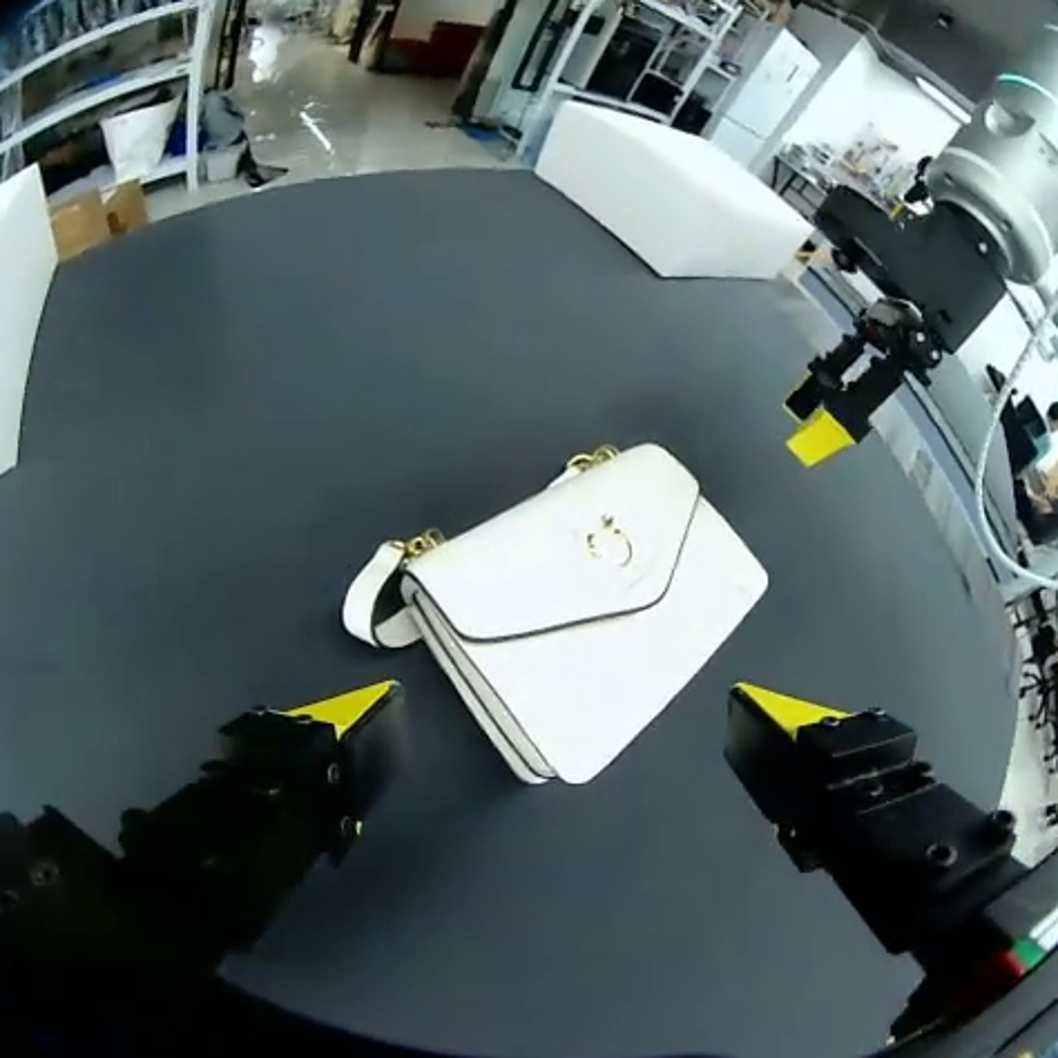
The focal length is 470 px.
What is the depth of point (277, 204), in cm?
38.5
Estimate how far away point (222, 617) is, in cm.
21.6
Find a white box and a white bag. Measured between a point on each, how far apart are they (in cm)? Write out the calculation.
White box: at (681, 204), depth ≈ 49.0 cm
White bag: at (572, 612), depth ≈ 23.8 cm
Gap across the image ≈ 48.4 cm
Depth gap = 49.0 - 23.8 = 25.2 cm
Distance = sqrt(gap across the image^2 + depth gap^2) = sqrt(48.4^2 + 25.2^2) = 54.6 cm
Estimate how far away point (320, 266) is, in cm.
36.1
